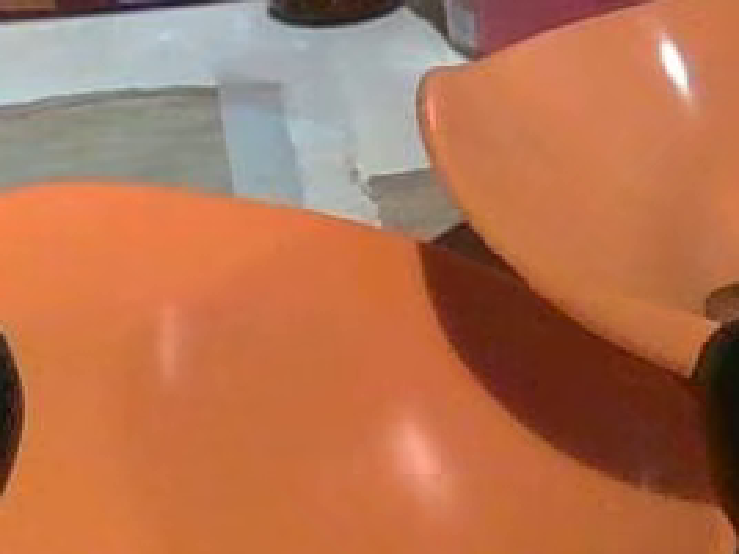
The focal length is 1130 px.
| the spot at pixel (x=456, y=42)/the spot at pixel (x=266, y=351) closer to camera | The spot at pixel (x=266, y=351). |
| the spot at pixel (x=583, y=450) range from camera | 20.6 cm. |
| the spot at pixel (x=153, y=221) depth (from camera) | 29.6 cm. |
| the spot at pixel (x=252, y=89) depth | 42.3 cm. |
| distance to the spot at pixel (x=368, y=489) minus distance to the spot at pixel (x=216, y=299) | -5.8 cm. |
